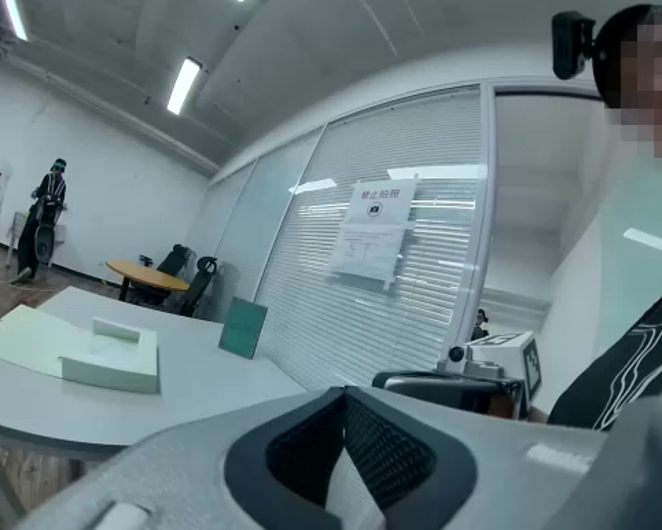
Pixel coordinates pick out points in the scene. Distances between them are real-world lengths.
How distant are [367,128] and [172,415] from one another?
5.183ft

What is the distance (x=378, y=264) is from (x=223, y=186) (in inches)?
124.49

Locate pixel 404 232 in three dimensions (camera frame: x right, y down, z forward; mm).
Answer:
(280, -128, 768)

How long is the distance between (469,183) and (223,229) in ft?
7.521

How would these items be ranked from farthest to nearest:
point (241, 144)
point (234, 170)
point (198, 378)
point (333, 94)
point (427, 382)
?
point (241, 144)
point (234, 170)
point (333, 94)
point (198, 378)
point (427, 382)

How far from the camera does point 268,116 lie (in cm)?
293.6

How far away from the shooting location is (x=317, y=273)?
99.1cm

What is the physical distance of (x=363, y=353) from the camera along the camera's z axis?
706mm

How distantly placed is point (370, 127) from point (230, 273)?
4.949 feet

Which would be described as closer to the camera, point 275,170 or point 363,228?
point 363,228

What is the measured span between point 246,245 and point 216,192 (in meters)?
2.211

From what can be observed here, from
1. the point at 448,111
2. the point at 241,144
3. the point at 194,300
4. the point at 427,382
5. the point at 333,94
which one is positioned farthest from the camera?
the point at 241,144

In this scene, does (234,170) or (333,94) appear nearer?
(333,94)

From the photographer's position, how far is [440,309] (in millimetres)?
603

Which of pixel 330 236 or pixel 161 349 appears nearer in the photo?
pixel 161 349

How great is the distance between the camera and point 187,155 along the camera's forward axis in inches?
130.01

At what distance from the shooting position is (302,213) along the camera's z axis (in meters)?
1.249

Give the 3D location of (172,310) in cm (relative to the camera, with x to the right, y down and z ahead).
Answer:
(-135.3, 36.1, 151.9)

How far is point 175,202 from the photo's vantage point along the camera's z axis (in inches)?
139.87

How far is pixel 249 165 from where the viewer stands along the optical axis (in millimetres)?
2448

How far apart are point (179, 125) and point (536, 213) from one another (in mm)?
5516

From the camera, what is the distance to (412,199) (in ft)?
2.607

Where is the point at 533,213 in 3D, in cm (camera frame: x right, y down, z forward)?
(208.0, -59.5, 159.2)
